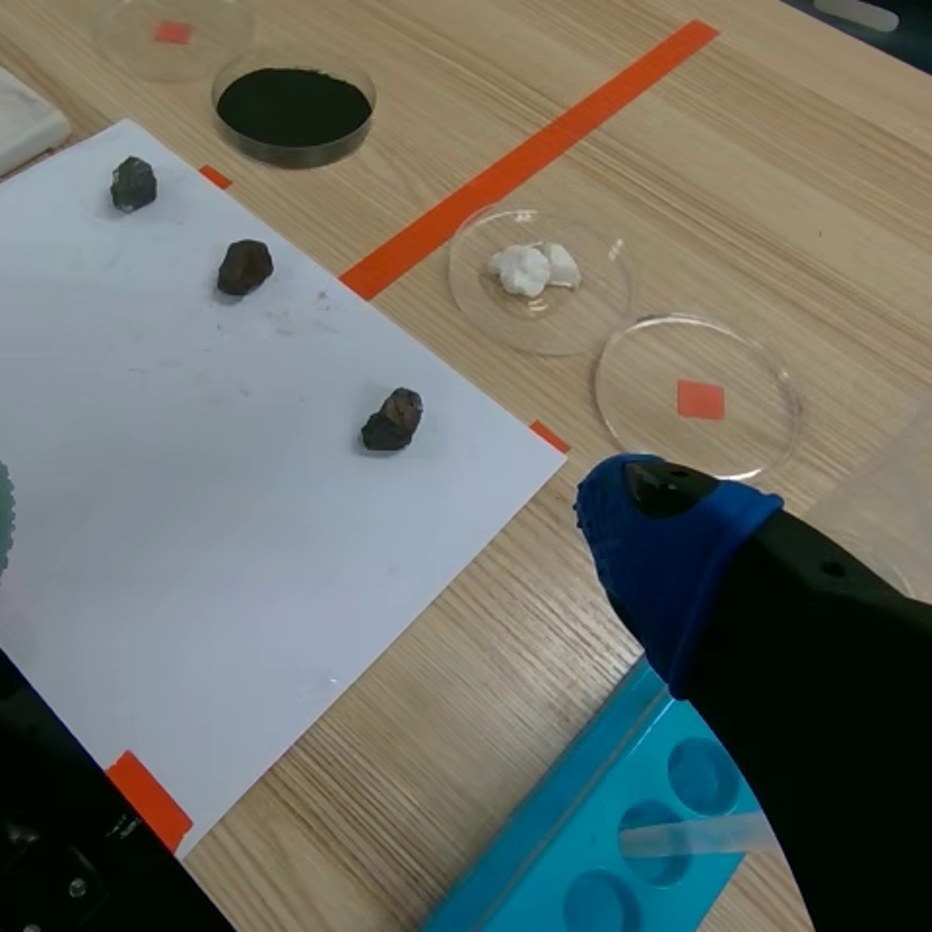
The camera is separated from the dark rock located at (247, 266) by 34 centimeters.
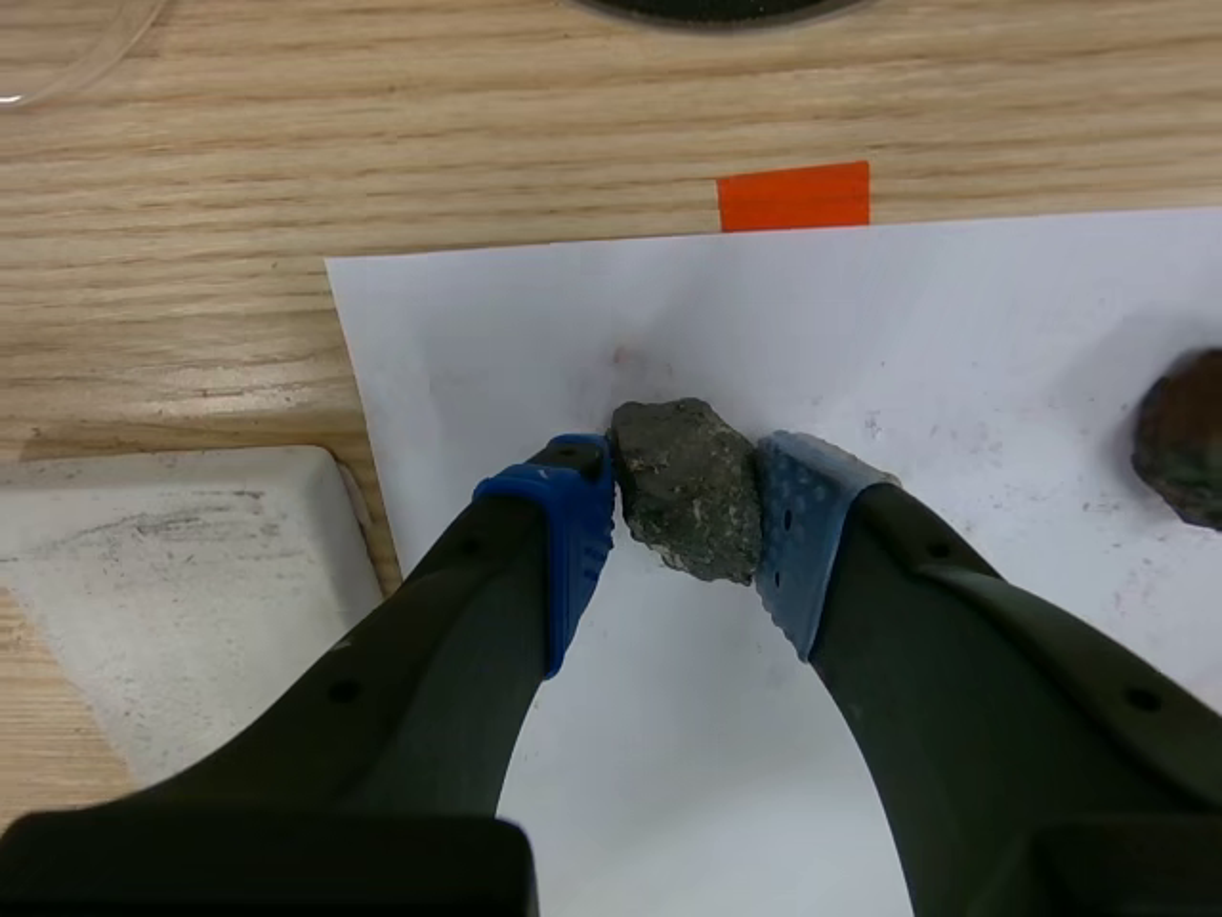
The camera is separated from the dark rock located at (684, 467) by 12 centimeters.
